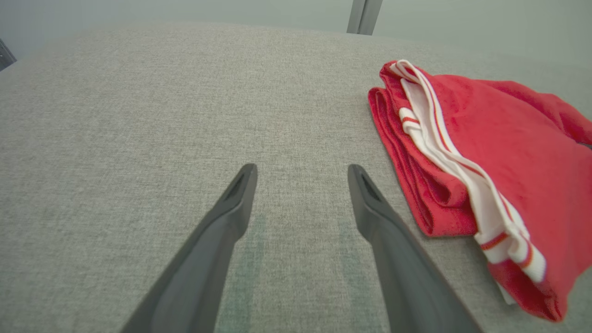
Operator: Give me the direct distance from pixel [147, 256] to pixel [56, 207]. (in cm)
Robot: Around 6.6 centimetres.
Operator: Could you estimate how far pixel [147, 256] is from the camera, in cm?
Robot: I'd estimate 11.0 centimetres.
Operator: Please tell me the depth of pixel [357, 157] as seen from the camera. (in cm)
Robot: About 16.3 centimetres.
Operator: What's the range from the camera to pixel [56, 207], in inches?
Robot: I'd say 4.7 inches.
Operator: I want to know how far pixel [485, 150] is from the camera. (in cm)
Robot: Roughly 15.9 centimetres from the viewpoint.
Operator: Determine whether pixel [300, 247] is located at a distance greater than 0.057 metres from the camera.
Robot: yes
